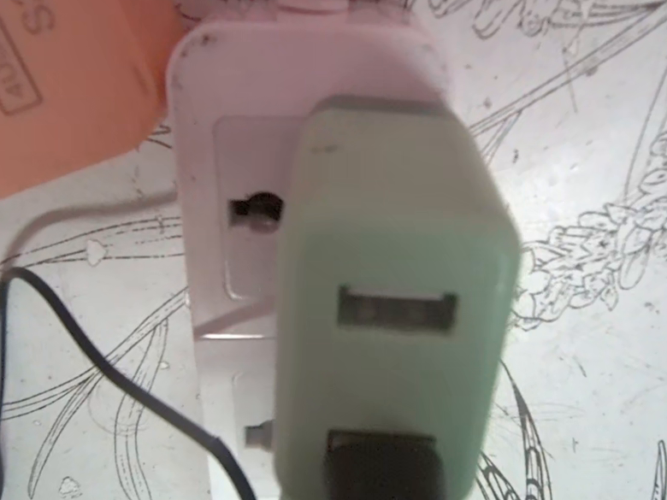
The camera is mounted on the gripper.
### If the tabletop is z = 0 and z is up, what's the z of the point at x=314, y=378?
77 millimetres.

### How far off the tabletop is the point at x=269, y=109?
31 millimetres.

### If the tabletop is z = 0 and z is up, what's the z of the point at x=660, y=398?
0 millimetres.

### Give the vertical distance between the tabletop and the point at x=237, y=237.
31 millimetres.

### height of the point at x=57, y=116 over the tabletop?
31 millimetres.

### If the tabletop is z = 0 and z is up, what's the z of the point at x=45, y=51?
31 millimetres.

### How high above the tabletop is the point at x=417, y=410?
79 millimetres.

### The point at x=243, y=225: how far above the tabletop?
31 millimetres.

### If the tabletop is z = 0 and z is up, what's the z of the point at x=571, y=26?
0 millimetres.

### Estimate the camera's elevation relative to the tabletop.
128 millimetres.

